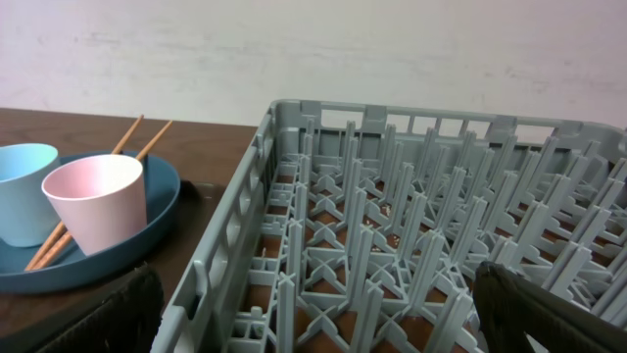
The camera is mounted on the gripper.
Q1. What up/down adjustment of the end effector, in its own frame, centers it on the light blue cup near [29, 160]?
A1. 4.6 cm down

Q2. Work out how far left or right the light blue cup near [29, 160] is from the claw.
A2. 28.1 cm left

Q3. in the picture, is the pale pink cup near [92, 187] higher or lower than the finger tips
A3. higher

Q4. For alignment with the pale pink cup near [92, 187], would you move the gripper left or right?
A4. left

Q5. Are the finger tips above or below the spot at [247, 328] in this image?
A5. above

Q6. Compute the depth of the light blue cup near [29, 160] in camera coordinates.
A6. 31.3 cm

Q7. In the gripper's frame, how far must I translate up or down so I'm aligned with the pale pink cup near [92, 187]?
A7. 6.6 cm down

